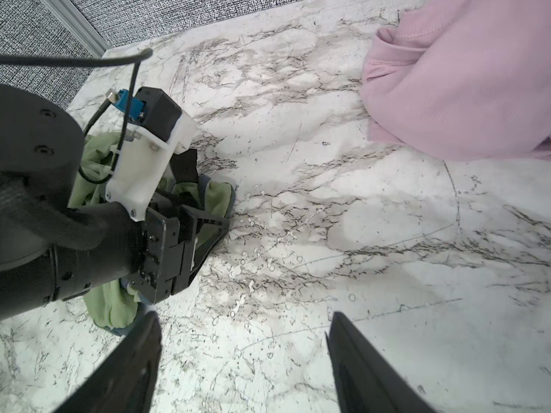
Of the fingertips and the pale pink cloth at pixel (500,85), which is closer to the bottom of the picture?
the fingertips
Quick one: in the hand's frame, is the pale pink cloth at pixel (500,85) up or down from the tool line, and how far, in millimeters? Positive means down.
-66
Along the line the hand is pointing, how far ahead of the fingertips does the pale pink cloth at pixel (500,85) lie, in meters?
0.121
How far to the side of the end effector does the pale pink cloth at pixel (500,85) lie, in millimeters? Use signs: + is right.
179
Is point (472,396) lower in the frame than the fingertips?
yes
